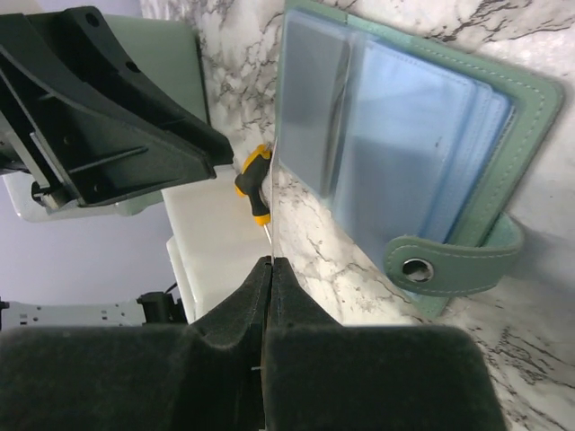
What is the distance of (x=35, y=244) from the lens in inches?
30.14

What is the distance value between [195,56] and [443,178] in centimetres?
35.2

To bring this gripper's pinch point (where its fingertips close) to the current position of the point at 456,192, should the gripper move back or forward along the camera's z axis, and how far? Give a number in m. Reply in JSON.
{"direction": "back", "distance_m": 0.026}

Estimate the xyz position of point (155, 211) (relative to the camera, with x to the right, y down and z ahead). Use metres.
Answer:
(-0.332, -0.016, 0.867)

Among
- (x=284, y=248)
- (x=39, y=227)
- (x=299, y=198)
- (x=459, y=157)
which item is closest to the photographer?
(x=459, y=157)

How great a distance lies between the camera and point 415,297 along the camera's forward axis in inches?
6.39

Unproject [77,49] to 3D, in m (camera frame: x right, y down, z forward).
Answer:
(-0.122, -0.096, 0.199)

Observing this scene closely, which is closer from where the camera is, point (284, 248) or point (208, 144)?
point (208, 144)

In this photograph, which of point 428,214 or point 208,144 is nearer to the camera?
point 428,214

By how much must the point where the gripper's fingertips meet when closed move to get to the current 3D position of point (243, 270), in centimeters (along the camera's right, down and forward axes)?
(-3.3, 2.5, 14.6)

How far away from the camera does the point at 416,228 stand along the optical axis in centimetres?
14.4

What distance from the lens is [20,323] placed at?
1.465 feet

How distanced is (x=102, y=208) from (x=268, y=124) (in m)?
0.23

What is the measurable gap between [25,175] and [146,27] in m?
0.20

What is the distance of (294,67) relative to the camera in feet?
0.64

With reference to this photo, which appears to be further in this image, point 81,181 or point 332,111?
point 81,181

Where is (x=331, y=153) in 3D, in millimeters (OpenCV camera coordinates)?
(21, -34, 185)

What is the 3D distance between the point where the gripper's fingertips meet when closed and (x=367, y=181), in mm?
58

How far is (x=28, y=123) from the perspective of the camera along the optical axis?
19.2 cm

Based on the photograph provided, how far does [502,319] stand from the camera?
0.13 meters

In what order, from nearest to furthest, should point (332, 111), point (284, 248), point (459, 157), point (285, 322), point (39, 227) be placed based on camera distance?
1. point (285, 322)
2. point (459, 157)
3. point (332, 111)
4. point (284, 248)
5. point (39, 227)

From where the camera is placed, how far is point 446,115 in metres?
0.12

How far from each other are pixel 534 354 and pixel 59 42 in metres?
0.26

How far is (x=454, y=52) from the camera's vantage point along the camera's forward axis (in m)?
0.12

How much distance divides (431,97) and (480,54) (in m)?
0.02

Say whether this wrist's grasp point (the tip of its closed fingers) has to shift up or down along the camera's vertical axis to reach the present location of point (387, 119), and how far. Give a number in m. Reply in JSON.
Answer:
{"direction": "up", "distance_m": 0.060}

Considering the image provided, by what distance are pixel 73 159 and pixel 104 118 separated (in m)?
0.04
